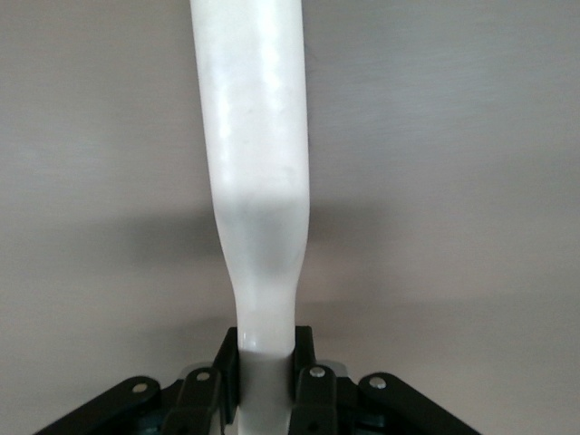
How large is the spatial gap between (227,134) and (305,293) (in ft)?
0.304

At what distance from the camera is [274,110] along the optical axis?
0.429 feet

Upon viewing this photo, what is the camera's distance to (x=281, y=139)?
0.437 ft

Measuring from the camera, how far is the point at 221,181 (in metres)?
0.138

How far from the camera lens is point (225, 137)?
133mm

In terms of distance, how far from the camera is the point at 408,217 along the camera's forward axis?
0.562 feet

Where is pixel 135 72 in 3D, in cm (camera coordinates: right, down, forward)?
(-7.8, -7.3, 17.3)

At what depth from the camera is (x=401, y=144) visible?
166 millimetres

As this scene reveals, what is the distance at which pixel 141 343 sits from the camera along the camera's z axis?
0.650 feet

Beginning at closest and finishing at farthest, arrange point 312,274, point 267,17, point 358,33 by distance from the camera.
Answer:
1. point 267,17
2. point 358,33
3. point 312,274

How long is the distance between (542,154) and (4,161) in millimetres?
273

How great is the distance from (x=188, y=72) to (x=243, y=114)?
0.203ft

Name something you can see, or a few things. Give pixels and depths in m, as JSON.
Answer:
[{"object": "brush handle", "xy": [254, 136], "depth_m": 0.131}]

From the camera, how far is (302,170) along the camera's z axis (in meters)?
0.141

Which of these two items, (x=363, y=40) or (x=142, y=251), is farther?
(x=142, y=251)

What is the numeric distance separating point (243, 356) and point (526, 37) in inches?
7.46

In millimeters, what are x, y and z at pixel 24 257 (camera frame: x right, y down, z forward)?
(-150, 22, 194)

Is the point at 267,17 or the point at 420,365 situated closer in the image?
the point at 267,17
